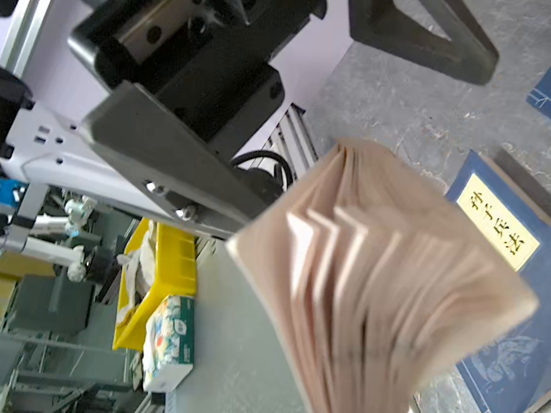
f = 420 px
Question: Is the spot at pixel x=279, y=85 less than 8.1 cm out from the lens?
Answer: Nope.

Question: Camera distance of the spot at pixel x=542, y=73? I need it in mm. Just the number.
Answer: 348

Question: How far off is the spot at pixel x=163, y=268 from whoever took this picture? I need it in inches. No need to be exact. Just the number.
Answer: 33

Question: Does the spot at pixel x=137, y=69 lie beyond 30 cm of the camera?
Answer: Nope.

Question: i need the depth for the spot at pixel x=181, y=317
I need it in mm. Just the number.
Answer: 801

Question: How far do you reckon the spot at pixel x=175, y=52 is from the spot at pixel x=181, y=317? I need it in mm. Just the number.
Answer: 701

